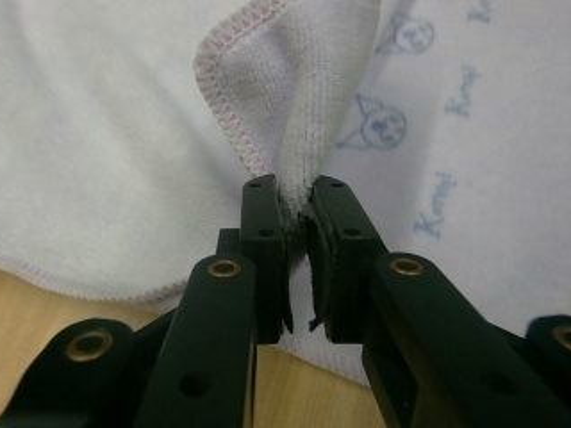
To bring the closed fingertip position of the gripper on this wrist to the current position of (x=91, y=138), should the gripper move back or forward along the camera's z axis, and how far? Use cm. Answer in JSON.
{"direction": "forward", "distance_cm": 5.0}

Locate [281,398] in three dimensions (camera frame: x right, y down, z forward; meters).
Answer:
(-0.002, 0.060, 0.125)

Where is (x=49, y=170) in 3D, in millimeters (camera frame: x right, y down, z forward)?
(-101, -19, 159)

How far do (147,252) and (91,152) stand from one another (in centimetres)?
5.5

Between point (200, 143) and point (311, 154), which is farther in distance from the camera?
point (200, 143)

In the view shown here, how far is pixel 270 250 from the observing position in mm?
82

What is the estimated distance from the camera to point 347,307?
8.1cm

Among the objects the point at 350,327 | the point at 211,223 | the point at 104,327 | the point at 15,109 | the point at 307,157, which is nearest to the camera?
the point at 104,327

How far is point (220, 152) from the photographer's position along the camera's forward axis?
0.506 ft

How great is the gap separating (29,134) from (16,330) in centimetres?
8.4

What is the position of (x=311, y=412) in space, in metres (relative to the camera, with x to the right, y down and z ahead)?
(0.008, 0.063, 0.123)

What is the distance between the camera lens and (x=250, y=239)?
8.1 centimetres

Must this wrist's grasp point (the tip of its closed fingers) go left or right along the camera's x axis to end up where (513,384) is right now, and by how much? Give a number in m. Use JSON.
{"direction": "right", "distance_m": 0.024}

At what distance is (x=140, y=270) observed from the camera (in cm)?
13.5

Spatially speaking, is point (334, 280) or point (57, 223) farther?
point (57, 223)

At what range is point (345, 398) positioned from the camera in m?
0.124

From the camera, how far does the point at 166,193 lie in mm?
150

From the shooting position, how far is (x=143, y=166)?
6.18 inches

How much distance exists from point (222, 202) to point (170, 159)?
0.031m

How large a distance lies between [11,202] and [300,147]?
127 millimetres

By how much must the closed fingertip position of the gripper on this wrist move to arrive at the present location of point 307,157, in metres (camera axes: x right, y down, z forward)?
(0.002, -0.018, 0.000)

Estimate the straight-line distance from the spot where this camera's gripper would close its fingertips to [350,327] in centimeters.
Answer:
3.8

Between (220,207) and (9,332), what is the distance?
9.1 centimetres

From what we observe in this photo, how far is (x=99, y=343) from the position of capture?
59 millimetres

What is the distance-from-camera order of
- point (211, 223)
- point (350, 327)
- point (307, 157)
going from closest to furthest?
point (350, 327)
point (307, 157)
point (211, 223)

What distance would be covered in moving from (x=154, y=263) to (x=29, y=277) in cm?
5.4

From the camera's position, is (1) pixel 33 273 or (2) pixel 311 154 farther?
(1) pixel 33 273
